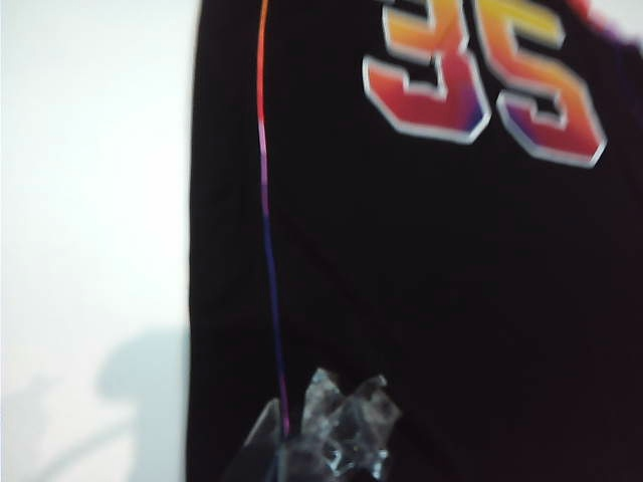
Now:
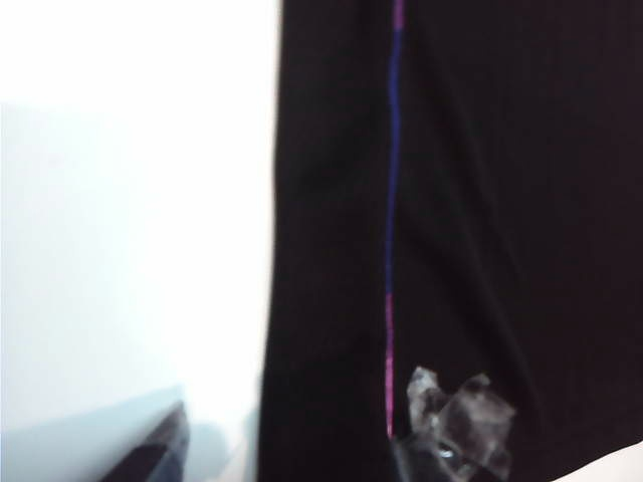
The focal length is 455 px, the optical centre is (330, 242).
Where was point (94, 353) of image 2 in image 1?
[73, 420]
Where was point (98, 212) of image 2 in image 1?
[78, 341]
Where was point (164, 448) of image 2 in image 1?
on the gripper
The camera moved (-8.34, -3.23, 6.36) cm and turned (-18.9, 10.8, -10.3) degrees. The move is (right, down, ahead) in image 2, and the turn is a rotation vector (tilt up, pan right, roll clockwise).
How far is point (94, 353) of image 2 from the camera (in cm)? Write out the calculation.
Same point in image 1: (73, 420)
Lens distortion: small
With the camera's turn undone = (73, 420) rotated by (18.9, -10.8, 10.3) degrees = (-53, 215)
Parallax in x = -53 - 94 = -147 px
Pixels from centre = -53 - 330 = -383 px
Depth = (focal length * move right - pixels from centre * move ahead) / parallax = (455 * (-8.34) - (-383) * 6.36) / (-147) = (-3794.7 - (-2435.88)) / (-147) = -1358.82 / (-147) = 9.2 cm
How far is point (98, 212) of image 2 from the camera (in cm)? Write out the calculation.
Same point in image 1: (78, 341)
Lens distortion: small
With the camera's turn undone = (78, 341) rotated by (18.9, -10.8, 10.3) degrees = (-51, 131)
Parallax in x = -51 - 98 = -149 px
Pixels from centre = -51 - 330 = -381 px
Depth = (focal length * move right - pixels from centre * move ahead) / parallax = (455 * (-8.34) - (-381) * 6.36) / (-149) = (-3794.7 - (-2423.16)) / (-149) = -1371.54 / (-149) = 9.2 cm
